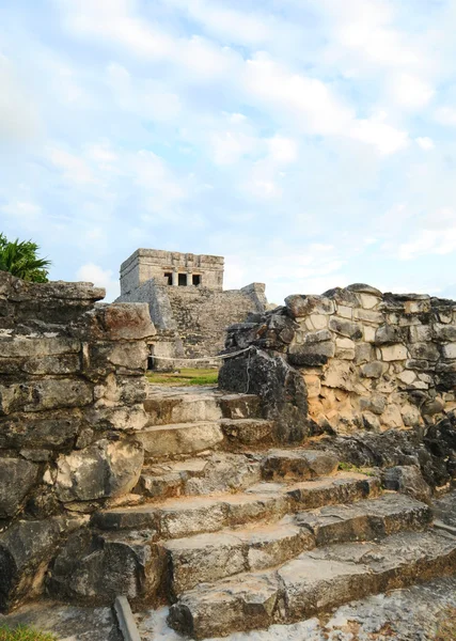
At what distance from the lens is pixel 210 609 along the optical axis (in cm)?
263

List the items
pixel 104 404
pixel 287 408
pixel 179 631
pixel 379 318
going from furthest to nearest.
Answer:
pixel 379 318, pixel 287 408, pixel 104 404, pixel 179 631

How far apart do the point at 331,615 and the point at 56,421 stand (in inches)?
78.5

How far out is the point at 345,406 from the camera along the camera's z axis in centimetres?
521

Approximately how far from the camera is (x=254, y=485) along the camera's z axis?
3.83 meters

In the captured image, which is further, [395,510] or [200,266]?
[200,266]

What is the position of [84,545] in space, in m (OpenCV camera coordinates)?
(-0.88, 1.38, 3.06)

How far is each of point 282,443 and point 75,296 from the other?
2266mm

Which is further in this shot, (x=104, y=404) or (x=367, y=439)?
(x=367, y=439)

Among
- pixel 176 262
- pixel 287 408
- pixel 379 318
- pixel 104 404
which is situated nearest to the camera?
pixel 104 404

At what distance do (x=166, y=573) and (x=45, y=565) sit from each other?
2.39 ft

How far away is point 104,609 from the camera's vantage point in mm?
2805

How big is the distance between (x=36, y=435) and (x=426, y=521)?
2.90 m

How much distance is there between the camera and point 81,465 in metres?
3.21

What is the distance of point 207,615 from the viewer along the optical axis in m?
2.60

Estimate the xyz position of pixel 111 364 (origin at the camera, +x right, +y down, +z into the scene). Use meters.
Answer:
(-0.79, 0.30, 3.41)

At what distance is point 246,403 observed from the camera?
4688 millimetres

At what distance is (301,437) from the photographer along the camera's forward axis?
463 centimetres

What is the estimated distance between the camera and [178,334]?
23000 mm

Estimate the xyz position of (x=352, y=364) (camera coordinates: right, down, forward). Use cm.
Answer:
(131, 47, 525)

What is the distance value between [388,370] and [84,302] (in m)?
3.49

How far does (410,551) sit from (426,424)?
2.53 m
